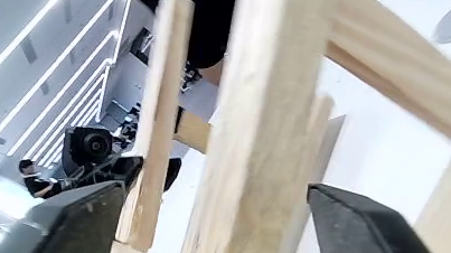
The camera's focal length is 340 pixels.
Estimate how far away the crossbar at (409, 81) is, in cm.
15.3
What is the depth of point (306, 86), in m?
0.10
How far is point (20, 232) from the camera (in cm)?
6.6
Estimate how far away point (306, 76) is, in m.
0.10
